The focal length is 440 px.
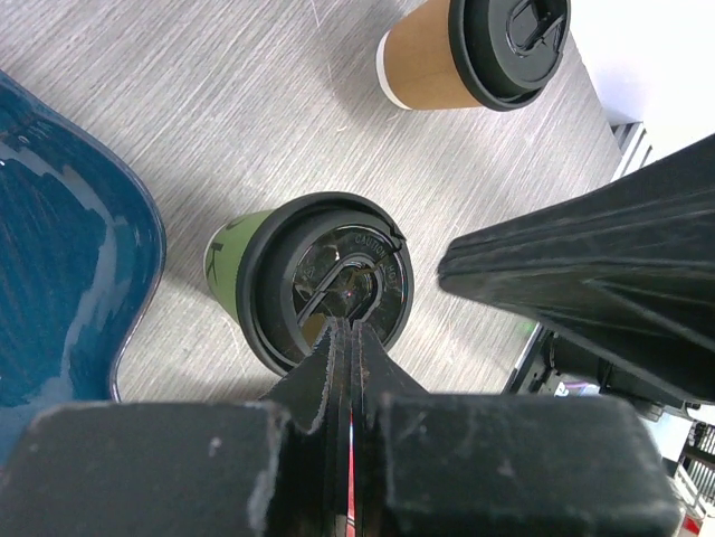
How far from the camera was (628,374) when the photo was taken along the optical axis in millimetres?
400

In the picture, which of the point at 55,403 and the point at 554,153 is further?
the point at 554,153

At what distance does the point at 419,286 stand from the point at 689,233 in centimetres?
29.8

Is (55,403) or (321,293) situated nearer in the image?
(321,293)

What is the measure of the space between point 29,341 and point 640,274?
25.7cm

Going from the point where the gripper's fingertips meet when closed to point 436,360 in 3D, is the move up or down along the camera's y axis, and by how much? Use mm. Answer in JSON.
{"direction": "down", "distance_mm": 65}

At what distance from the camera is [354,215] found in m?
0.188

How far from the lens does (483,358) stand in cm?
44.4

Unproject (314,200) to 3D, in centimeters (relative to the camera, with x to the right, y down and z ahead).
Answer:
(-1.9, -2.9, 18.5)

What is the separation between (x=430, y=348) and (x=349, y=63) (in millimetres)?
246

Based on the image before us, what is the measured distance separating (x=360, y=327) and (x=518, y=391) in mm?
399

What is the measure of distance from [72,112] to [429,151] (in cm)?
25.2

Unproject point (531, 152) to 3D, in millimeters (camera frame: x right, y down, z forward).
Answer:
(176, -120, 445)

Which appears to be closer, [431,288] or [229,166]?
[229,166]

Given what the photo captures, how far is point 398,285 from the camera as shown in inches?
8.09

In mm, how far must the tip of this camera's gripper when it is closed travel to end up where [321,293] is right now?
36

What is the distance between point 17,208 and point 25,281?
3.5 cm

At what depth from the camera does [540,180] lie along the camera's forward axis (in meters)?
0.459

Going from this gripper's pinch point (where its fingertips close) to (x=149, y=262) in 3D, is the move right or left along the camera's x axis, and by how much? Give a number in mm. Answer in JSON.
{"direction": "left", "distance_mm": 106}

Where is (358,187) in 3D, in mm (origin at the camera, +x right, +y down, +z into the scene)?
(0, -63, 330)

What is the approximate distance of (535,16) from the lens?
0.856ft

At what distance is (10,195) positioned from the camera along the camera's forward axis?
7.99 inches

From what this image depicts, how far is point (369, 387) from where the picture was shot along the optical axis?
8.5 cm

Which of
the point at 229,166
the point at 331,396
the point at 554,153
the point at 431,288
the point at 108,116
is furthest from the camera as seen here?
the point at 554,153

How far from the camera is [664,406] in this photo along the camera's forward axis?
38.2 centimetres

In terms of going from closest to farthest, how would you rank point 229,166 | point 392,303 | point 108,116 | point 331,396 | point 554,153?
1. point 331,396
2. point 392,303
3. point 108,116
4. point 229,166
5. point 554,153

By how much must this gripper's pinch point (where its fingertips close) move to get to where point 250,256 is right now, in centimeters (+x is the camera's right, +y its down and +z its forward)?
(-4.0, -2.4, 2.6)
